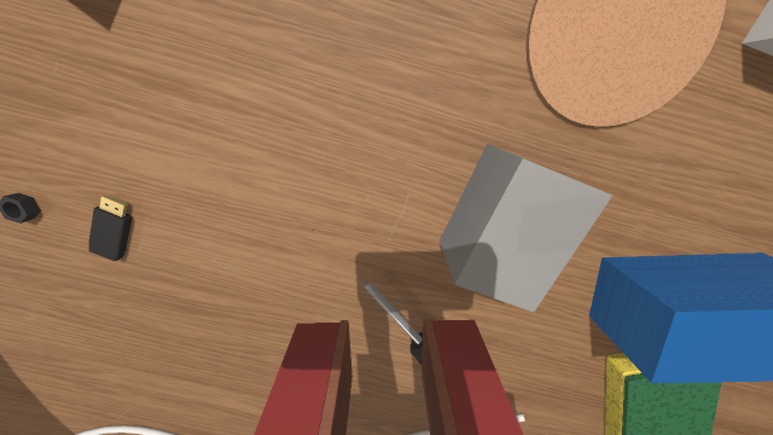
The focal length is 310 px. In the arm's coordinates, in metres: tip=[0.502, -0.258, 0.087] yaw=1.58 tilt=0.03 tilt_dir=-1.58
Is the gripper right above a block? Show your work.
Block: at (517, 227)
Going straight down, the gripper lands at: (389, 218)
Offset right in the image ≈ 0.061 m
Offset up in the image ≈ 0.015 m (as if seen from straight overhead; perspective puts the point's pixel below the landing spot)
Image right, in the arm's axes = (cos(yaw), sin(yaw)) = (cos(1.58), sin(1.58)) = (-0.009, 1.000)
Image up, in the arm's axes = (-sin(yaw), cos(yaw)) = (-1.000, -0.009)
Move = offset right × image right + offset up × image up = 0.061 × (-0.009, 1.000) + 0.015 × (-1.000, -0.009) = (-0.016, 0.061) m
New position = tip + move = (0.502, -0.258) + (-0.016, 0.061) = (0.486, -0.197) m
Length of the move = √((-0.016)² + 0.061²) = 0.063 m
Lined up (within 0.02 m)? 0.063 ≥ 0.02, so no
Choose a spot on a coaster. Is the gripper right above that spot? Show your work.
Coaster: at (617, 54)
Going straight down, the gripper lands at: (389, 218)
Offset right in the image ≈ 0.121 m
Offset up in the image ≈ 0.092 m
Image right, in the arm's axes = (cos(yaw), sin(yaw)) = (cos(1.58), sin(1.58)) = (-0.009, 1.000)
Image up, in the arm's axes = (-sin(yaw), cos(yaw)) = (-1.000, -0.009)
Move = offset right × image right + offset up × image up = 0.121 × (-0.009, 1.000) + 0.092 × (-1.000, -0.009) = (-0.093, 0.120) m
New position = tip + move = (0.502, -0.258) + (-0.093, 0.120) = (0.409, -0.138) m
Length of the move = √((-0.093)² + 0.120²) = 0.152 m
Lined up (within 0.02 m)? 0.152 ≥ 0.02, so no
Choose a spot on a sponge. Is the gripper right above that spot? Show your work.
Sponge: at (656, 402)
Going straight down, the gripper lands at: (389, 218)
Offset right in the image ≈ 0.188 m
Offset up in the image ≈ -0.131 m
Image right, in the arm's axes = (cos(yaw), sin(yaw)) = (cos(1.58), sin(1.58)) = (-0.009, 1.000)
Image up, in the arm's axes = (-sin(yaw), cos(yaw)) = (-1.000, -0.009)
Move = offset right × image right + offset up × image up = 0.188 × (-0.009, 1.000) + (-0.131) × (-1.000, -0.009) = (0.129, 0.189) m
New position = tip + move = (0.502, -0.258) + (0.129, 0.189) = (0.631, -0.069) m
Length of the move = √(0.129² + 0.189²) = 0.229 m
Lined up (within 0.02 m)? 0.229 ≥ 0.02, so no
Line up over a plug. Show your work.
Plug: at (110, 228)
Going straight down, the gripper lands at: (389, 218)
Offset right in the image ≈ -0.180 m
Offset up in the image ≈ -0.002 m
Image right, in the arm's axes = (cos(yaw), sin(yaw)) = (cos(1.58), sin(1.58)) = (-0.009, 1.000)
Image up, in the arm's axes = (-sin(yaw), cos(yaw)) = (-1.000, -0.009)
Move = offset right × image right + offset up × image up = -0.180 × (-0.009, 1.000) + (-0.002) × (-1.000, -0.009) = (0.004, -0.180) m
New position = tip + move = (0.502, -0.258) + (0.004, -0.180) = (0.506, -0.438) m
Length of the move = √(0.004² + (-0.180)²) = 0.180 m
Lined up before moving (within 0.02 m)? 0.180 ≥ 0.02, so no
